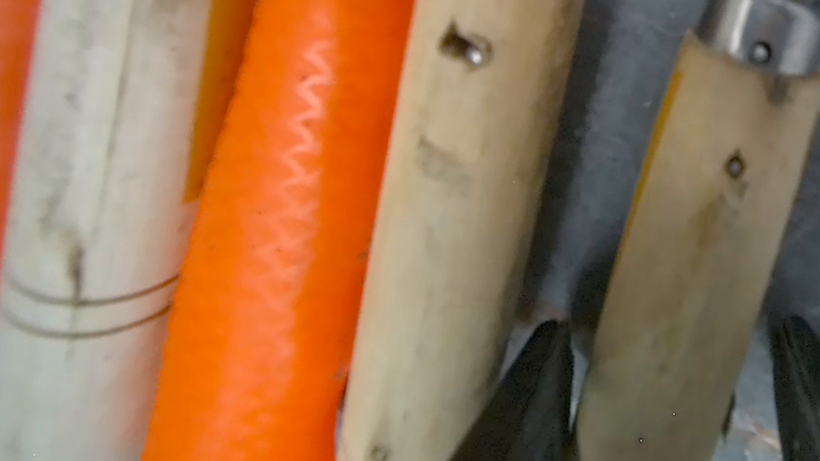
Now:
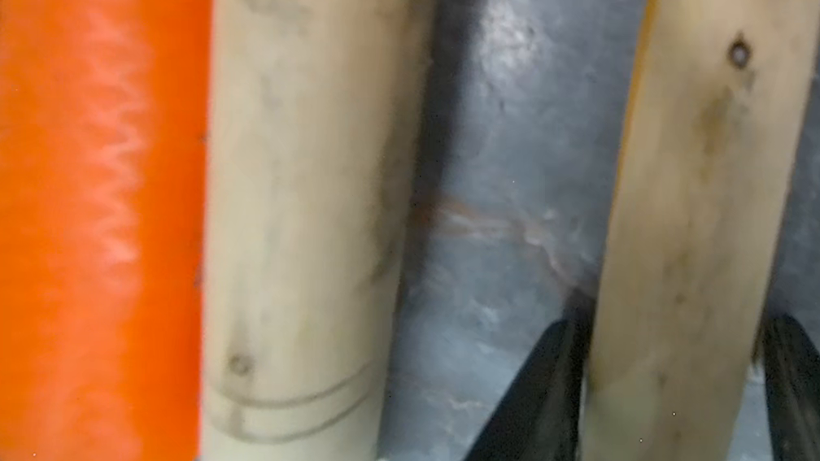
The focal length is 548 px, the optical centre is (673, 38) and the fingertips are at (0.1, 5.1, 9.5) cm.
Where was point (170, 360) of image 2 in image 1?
[309, 439]
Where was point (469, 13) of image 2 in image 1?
[573, 150]
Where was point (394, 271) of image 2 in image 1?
[500, 372]
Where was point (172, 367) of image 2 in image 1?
[310, 444]
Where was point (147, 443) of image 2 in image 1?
out of view
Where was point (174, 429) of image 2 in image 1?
out of view
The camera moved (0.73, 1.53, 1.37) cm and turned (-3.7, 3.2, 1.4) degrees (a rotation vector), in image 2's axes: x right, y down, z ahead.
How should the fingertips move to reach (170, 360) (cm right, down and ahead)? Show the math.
In image 1: (309, 439)
Lens distortion: small
Corrected for the turn = (309, 439) rotated by (3.7, -3.2, -1.4) degrees = (291, 410)
Parallax in x = 291 - 170 = 121 px
Pixels from centre = 291 - 673 = -382 px
Depth = (focal length * move right - pixels from centre * move ahead) / parallax = (548 * 0.73 - (-382) * 1.37) / 121 = (400.04 - (-523.34)) / 121 = 923.38 / 121 = 7.6 cm
Right of the camera ~ -7.0 cm
Down from the camera ~ 4.2 cm
Offset = (right, down, depth) - fingertips = (-7.0, 4.2, 7.6) - (0.1, 5.1, 9.5) = (-7.1, -0.9, -1.9) cm
Between the fingers? no
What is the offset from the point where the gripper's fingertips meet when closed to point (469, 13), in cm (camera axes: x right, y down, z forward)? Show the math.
In image 1: (573, 150)
Lens distortion: small, but non-square pixels can throw off triangulation
Depth by eye ~ 7.7 cm
Right of the camera = (x - centre x) * depth / focal length = (469 - 673) * 7.7 / 548 = -2.9 cm
Down from the camera = (y - centre y) * depth / focal length = (13 - 38) * 7.7 / 548 = -0.4 cm
Offset = (right, down, depth) - fingertips = (-2.9, -0.4, 7.7) - (0.1, 5.1, 9.5) = (-3.0, -5.5, -1.8) cm
Between the fingers? no
